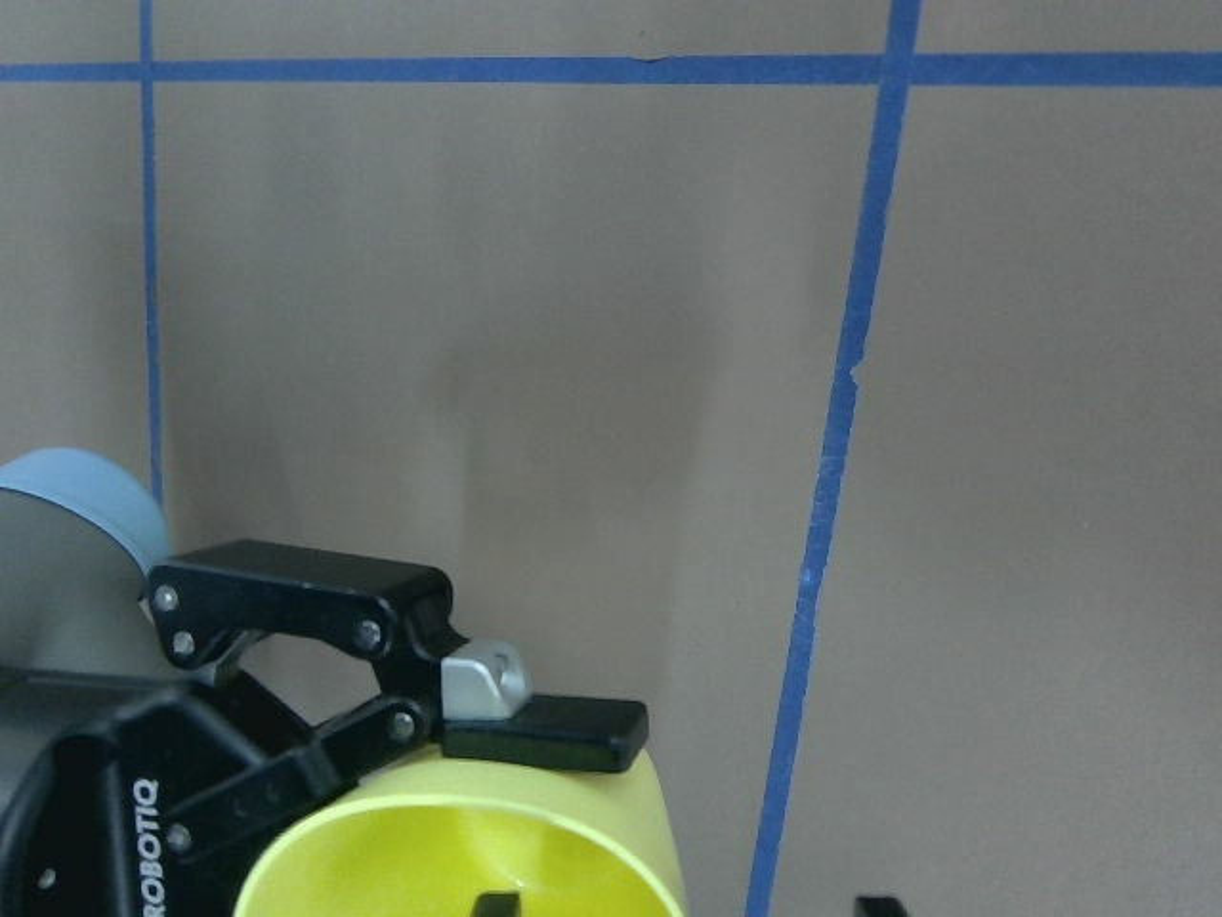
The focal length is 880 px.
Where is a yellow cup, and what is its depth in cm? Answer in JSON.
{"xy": [440, 831], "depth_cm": 20.6}
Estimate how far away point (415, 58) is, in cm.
39.2
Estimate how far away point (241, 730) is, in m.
0.20
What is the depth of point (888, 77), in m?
0.30
